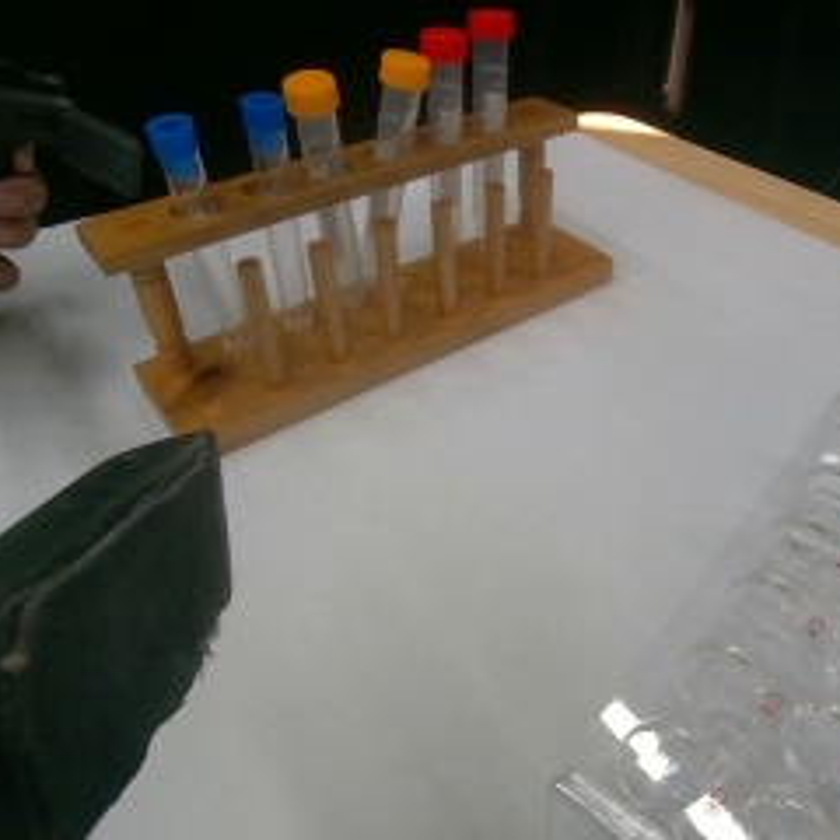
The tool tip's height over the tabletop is 138 millimetres.
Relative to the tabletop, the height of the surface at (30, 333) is 0 millimetres.
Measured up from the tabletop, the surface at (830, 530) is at 68 millimetres.
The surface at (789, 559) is 68 millimetres above the tabletop.
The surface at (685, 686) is 69 millimetres above the tabletop.
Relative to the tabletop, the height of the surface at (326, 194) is 83 millimetres.
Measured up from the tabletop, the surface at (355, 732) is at 0 millimetres.
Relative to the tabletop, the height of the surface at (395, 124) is 98 millimetres.
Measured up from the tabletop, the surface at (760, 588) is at 68 millimetres.
